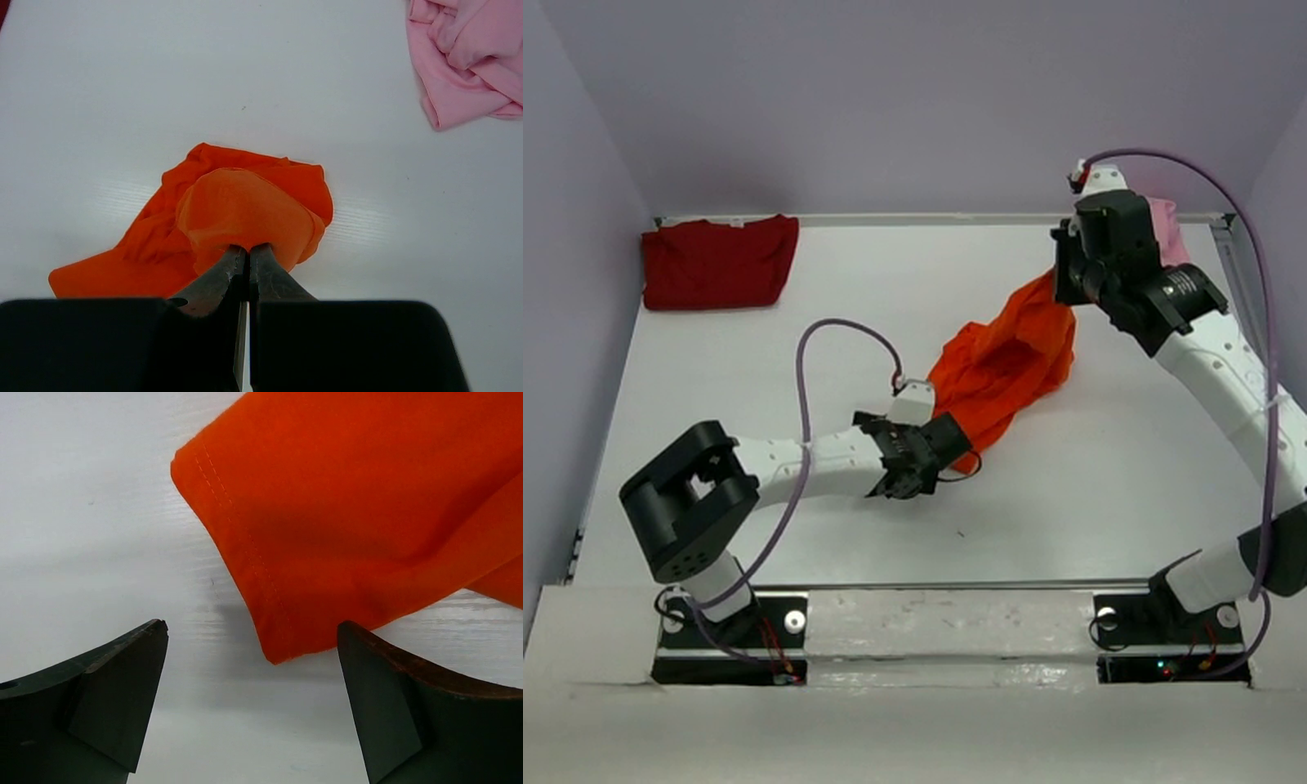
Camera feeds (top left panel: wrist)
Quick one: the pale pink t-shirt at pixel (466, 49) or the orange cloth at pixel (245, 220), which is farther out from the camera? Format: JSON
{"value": "pale pink t-shirt"}
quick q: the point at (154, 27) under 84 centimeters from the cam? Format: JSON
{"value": true}
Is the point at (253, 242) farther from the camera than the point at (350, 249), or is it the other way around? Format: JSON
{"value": "point at (350, 249)"}
